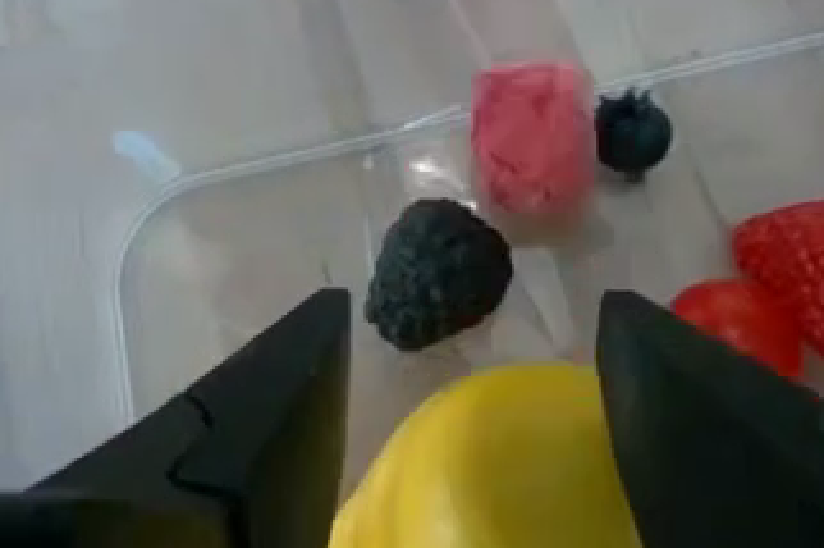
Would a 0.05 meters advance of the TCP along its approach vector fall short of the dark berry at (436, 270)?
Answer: nope
